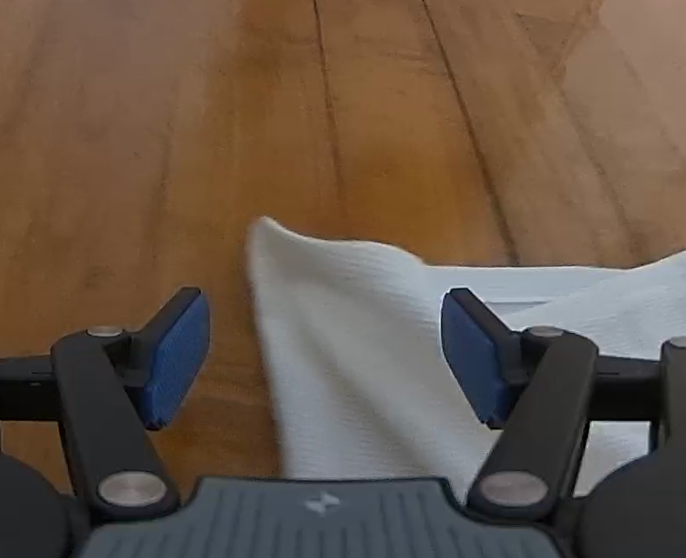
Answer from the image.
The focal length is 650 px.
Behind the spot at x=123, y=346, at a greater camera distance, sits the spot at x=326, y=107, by 16.3 centimeters.
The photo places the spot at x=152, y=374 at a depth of 10.3 centimeters.
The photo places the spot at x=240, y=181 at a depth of 23.4 centimeters.
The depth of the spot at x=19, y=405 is 9.1 centimeters.
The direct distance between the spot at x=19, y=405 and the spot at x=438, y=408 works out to 12.7 centimeters.
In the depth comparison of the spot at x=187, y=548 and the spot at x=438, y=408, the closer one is the spot at x=187, y=548.
